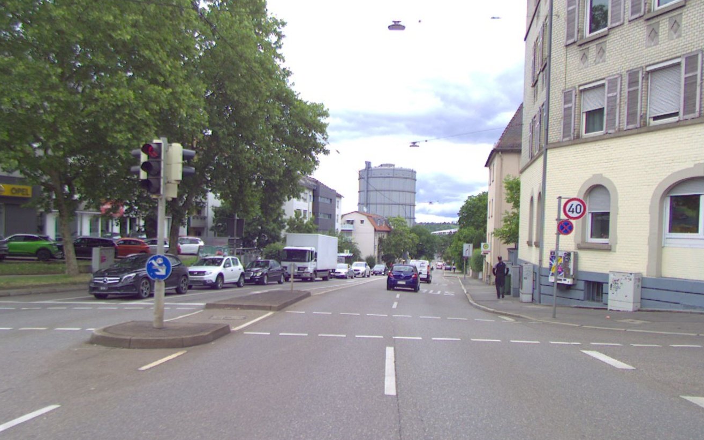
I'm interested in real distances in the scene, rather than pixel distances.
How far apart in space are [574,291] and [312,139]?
19.7m

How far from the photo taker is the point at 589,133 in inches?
692

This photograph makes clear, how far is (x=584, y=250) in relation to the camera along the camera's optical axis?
17.3 metres

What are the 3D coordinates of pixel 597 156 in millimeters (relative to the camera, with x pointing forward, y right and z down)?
(16986, 7575, -1866)

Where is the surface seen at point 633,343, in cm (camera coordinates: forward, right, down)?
(953, 491, 210)

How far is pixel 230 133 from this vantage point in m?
28.9

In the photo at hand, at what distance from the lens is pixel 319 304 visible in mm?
15845

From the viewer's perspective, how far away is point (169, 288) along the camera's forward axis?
1878 cm

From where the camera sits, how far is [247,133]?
28.4 m

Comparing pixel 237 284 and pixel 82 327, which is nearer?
pixel 82 327

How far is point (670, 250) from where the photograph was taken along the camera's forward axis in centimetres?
1497

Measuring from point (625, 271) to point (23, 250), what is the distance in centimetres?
3011

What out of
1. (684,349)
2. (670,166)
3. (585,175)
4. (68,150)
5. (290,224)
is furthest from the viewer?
(290,224)

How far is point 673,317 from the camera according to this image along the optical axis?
13172 mm

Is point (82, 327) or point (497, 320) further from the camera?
point (497, 320)

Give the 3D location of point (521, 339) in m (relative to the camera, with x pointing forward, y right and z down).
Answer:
(9.66, 3.02, 2.07)

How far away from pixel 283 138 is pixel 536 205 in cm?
1787

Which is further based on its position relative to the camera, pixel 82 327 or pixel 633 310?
pixel 633 310

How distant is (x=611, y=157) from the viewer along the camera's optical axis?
16.6 m

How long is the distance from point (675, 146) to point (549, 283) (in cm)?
580

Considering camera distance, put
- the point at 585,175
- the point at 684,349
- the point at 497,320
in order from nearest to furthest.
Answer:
the point at 684,349 < the point at 497,320 < the point at 585,175

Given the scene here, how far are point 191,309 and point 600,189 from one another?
42.0ft

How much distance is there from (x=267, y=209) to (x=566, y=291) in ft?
76.5
